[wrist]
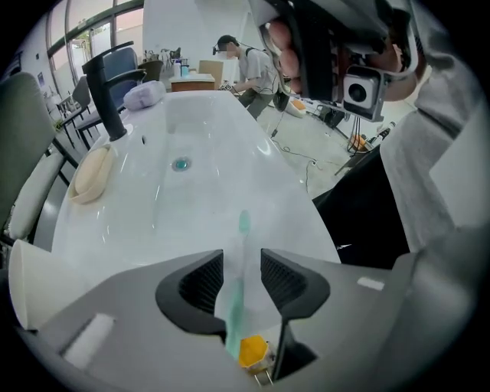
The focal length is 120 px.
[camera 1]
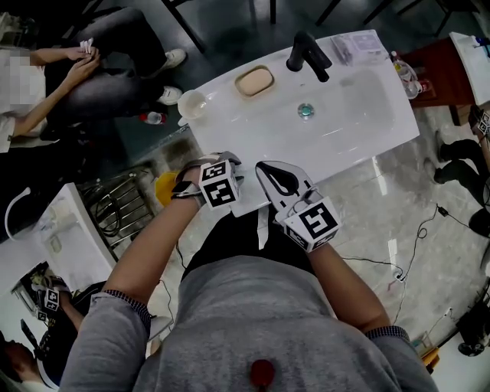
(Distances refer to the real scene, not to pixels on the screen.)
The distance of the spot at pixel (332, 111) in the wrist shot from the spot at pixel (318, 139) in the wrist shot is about 162 centimetres.
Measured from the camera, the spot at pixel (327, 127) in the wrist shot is 259 centimetres away.
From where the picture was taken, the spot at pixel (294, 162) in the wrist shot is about 151 centimetres away.
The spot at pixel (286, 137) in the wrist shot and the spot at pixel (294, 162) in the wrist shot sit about 62 centimetres from each other.
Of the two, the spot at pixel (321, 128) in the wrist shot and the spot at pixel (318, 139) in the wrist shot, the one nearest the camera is the spot at pixel (318, 139) in the wrist shot.
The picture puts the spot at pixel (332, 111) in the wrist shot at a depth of 236 centimetres.
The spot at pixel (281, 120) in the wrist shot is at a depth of 218 centimetres.
